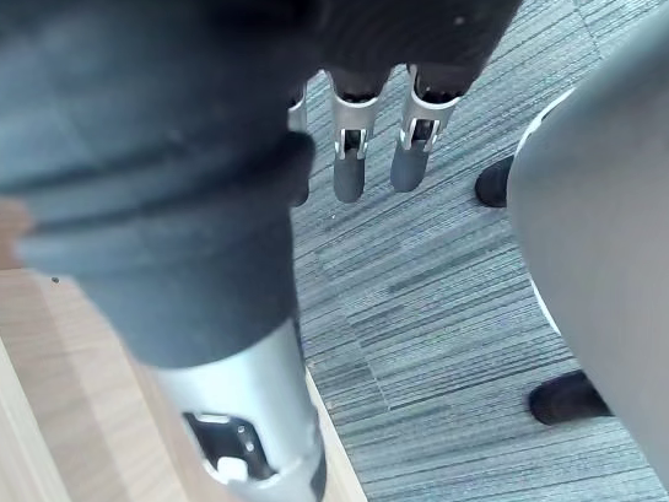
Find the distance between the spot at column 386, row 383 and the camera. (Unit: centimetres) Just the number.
66.2
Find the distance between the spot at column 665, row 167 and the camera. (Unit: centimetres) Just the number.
12.2
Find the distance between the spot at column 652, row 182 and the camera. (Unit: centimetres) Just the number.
12.6
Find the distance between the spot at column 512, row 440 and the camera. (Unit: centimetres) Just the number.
59.8
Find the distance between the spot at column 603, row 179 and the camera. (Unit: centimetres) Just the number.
14.5
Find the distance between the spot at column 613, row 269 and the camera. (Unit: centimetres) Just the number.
14.4
